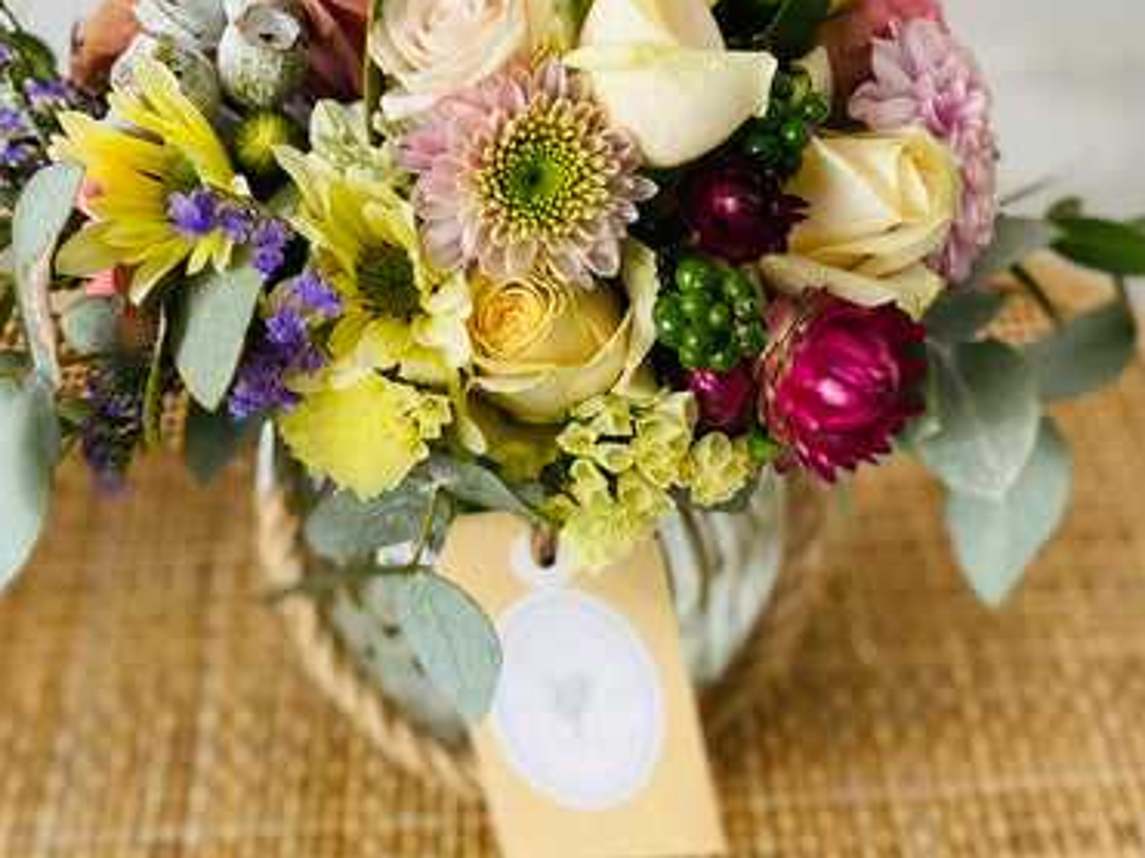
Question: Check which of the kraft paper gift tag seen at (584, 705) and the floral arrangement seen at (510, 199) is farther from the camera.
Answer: kraft paper gift tag

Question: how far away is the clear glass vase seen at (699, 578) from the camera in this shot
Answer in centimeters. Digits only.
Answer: 47.8

